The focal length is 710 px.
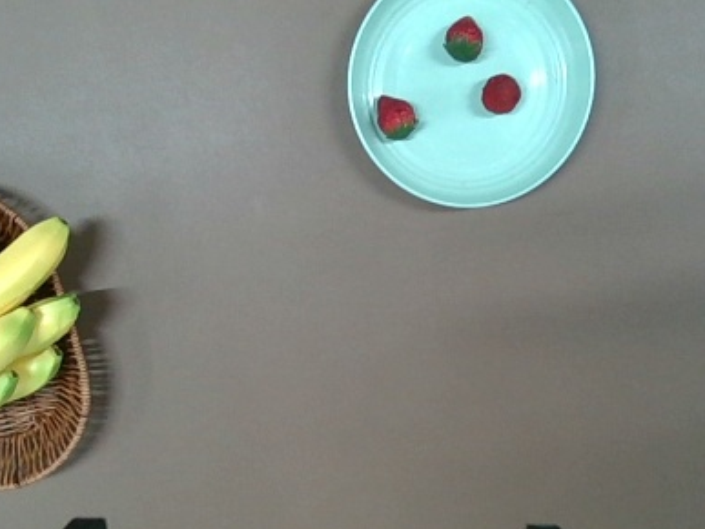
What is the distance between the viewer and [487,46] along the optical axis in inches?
23.17

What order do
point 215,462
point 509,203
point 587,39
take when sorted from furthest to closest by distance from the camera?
point 215,462 → point 509,203 → point 587,39

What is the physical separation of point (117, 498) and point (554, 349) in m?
0.43

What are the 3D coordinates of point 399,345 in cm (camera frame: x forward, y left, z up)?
(63.4, -4.3, -7.3)

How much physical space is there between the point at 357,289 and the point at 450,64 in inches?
8.08

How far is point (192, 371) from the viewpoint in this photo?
2.114 feet

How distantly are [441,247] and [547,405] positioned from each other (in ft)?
0.58

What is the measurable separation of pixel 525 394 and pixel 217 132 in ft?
1.18

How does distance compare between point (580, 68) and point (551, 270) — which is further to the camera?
point (551, 270)

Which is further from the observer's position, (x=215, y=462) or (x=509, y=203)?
(x=215, y=462)

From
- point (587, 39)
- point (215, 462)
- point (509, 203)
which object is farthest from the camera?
point (215, 462)

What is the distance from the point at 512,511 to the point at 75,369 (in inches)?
16.63

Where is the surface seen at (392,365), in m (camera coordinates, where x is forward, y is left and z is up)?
(0.637, -0.036, -0.092)

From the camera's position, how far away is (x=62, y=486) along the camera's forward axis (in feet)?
2.19

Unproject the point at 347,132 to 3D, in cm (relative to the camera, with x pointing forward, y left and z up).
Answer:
(60.8, 0.5, 11.2)

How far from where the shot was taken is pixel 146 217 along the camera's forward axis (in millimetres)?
624

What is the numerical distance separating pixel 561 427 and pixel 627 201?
0.21m

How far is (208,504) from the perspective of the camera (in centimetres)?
66.4

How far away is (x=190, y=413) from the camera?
2.135 ft

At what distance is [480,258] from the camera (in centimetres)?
62.0

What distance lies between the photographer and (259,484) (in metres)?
0.66

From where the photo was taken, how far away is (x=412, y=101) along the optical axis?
1.959 feet

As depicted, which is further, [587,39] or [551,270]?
[551,270]
